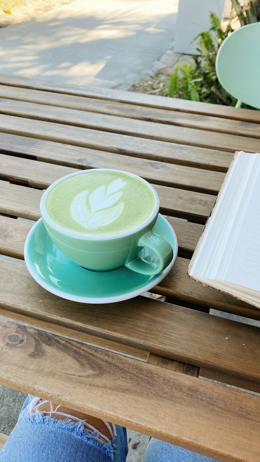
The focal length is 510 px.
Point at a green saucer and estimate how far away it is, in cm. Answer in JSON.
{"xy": [85, 279], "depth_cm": 49.4}
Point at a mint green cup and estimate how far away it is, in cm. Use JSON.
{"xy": [114, 245], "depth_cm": 45.5}
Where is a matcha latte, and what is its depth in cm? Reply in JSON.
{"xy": [100, 203], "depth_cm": 48.7}
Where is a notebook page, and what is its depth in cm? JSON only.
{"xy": [225, 219], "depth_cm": 50.9}
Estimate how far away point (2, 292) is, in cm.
50.1
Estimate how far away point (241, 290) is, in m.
0.45
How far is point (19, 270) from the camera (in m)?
0.53
